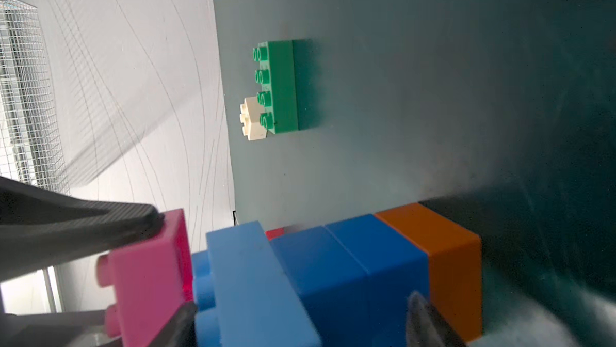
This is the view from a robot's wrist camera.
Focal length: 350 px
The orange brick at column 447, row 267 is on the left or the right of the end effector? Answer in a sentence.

The side of the gripper that the orange brick at column 447, row 267 is on is the right.

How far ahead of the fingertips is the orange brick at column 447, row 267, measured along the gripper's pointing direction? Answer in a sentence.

In the pointing direction, the distance still to close between the jaws and the orange brick at column 447, row 267 is 0.010 m.

